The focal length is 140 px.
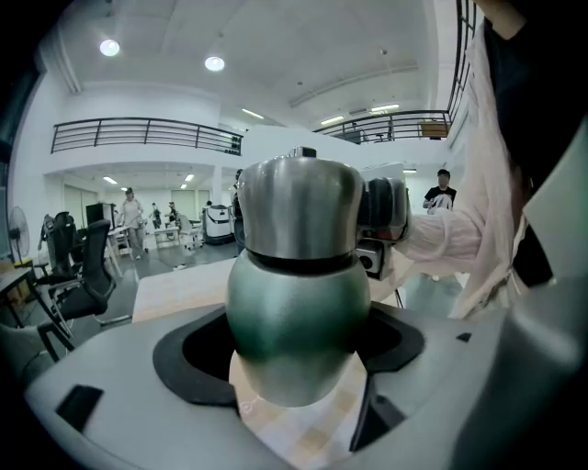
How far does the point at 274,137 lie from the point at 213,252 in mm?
3242

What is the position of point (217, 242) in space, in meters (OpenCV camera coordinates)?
(-2.060, 0.190, 3.407)

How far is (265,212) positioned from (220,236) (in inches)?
151.71

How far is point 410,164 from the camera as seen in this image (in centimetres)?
310.4

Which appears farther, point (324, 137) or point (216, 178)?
point (216, 178)

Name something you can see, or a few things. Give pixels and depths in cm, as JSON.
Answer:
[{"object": "green metal bottle", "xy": [299, 312], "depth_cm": 10.4}, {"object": "silver lid", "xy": [299, 216], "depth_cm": 10.6}]

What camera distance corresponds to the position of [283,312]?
0.104m

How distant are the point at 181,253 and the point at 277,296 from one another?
3.735m

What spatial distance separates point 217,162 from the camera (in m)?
3.713

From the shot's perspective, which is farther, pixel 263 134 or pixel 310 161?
pixel 263 134

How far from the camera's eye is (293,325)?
10.4 centimetres

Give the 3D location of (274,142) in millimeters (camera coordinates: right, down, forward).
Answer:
(-525, -2400, 3154)

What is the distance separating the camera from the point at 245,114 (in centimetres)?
472.0

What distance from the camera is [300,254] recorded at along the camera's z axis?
107 mm

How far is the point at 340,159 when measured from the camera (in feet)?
7.463

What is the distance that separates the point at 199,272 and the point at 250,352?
0.499m

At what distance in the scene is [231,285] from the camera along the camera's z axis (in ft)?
0.371

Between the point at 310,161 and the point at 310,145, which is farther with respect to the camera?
the point at 310,145
